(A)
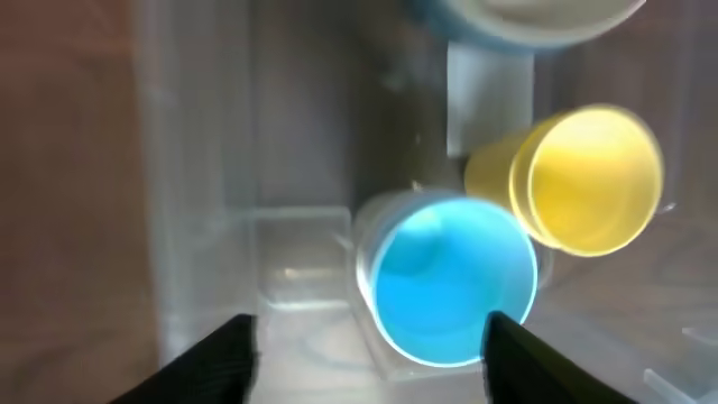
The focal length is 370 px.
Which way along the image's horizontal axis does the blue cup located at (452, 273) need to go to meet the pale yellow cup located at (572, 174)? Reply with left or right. right
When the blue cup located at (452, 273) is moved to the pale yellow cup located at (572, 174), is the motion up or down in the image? up
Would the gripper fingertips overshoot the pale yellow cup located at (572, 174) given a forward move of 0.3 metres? yep
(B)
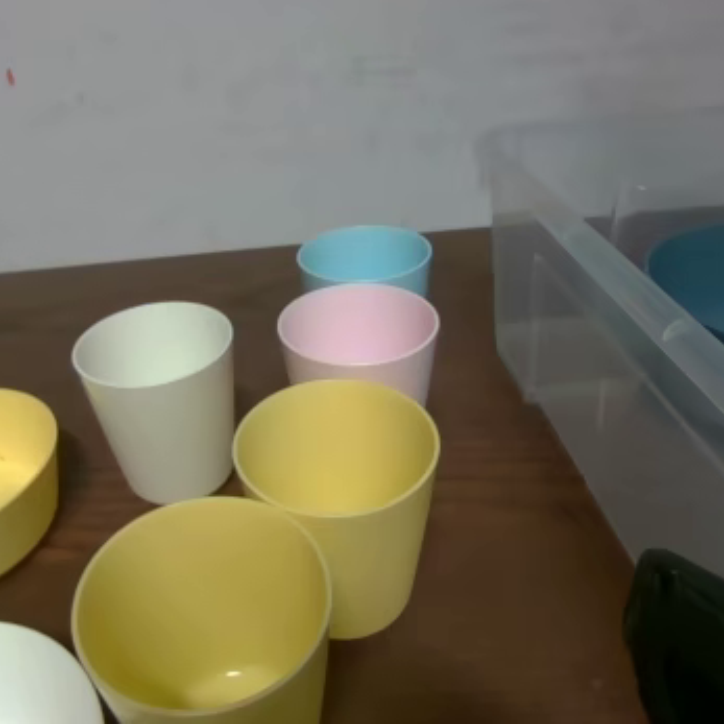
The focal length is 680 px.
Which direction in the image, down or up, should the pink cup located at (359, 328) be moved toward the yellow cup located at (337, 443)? down
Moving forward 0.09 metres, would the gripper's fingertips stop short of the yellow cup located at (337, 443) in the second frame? yep
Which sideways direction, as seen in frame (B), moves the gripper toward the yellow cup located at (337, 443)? right
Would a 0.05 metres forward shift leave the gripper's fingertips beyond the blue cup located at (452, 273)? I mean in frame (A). nope
